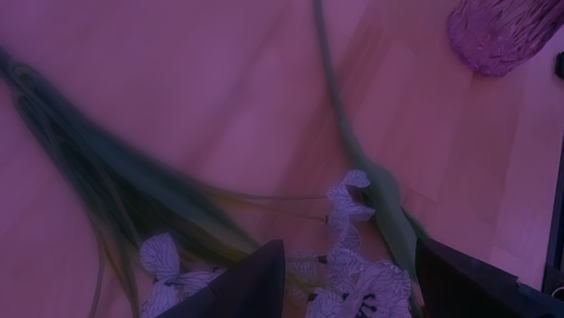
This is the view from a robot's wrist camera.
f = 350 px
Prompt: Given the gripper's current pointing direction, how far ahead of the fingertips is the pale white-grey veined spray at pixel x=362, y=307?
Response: Roughly 3.2 centimetres

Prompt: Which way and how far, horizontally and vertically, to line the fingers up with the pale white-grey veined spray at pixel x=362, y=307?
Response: 1.0 centimetres to the right and 4.3 centimetres down

